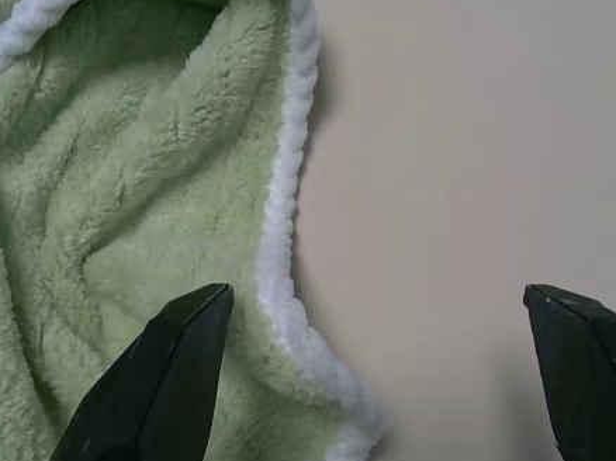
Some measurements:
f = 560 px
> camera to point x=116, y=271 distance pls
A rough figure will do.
About 0.16 metres from the camera.
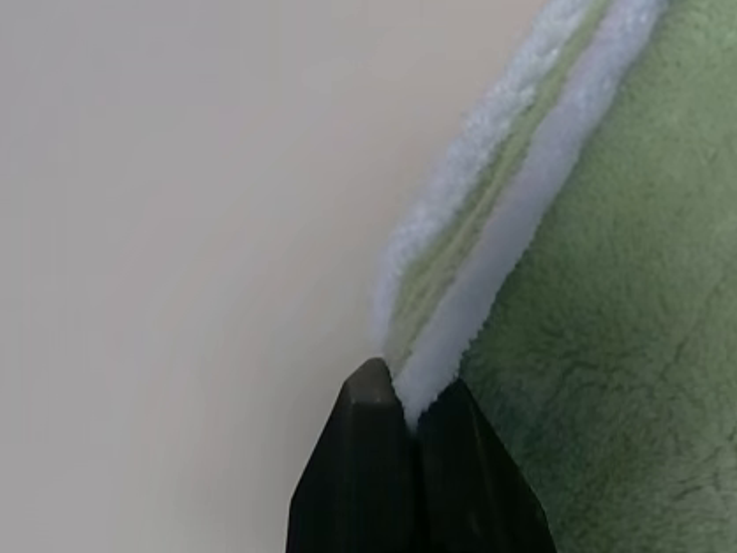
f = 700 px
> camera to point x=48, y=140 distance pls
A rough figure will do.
About 0.27 metres from the camera.
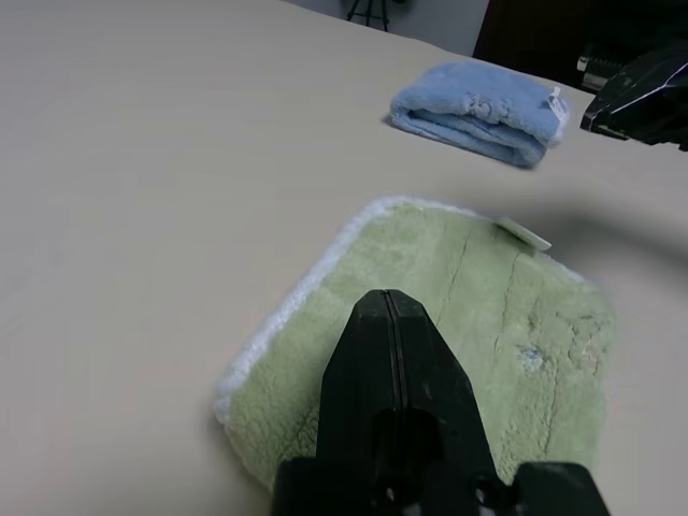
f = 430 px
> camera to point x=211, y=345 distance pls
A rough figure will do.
About 0.21 metres from the camera.
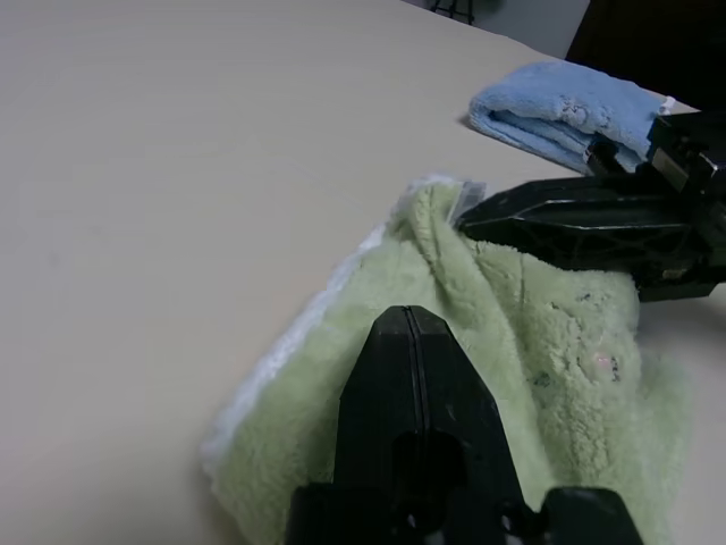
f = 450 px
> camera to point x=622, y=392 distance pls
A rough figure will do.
About 0.14 metres from the camera.
